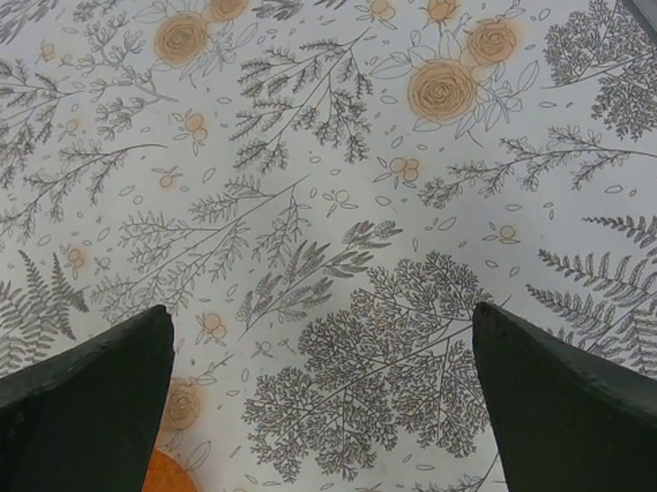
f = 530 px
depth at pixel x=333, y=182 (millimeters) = 314
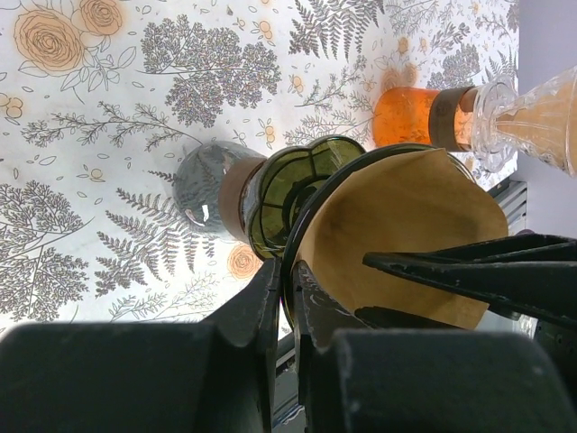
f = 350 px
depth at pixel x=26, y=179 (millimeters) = 243
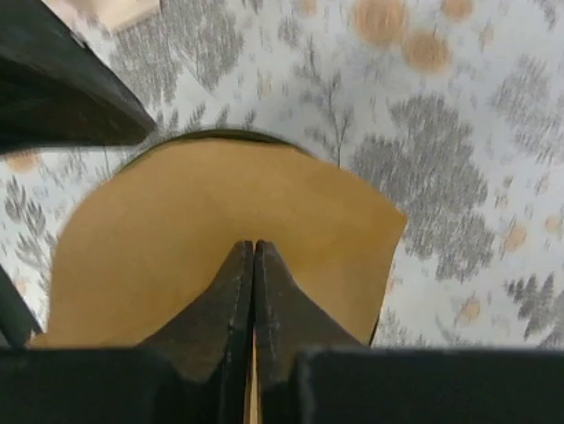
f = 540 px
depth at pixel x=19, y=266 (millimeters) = 402
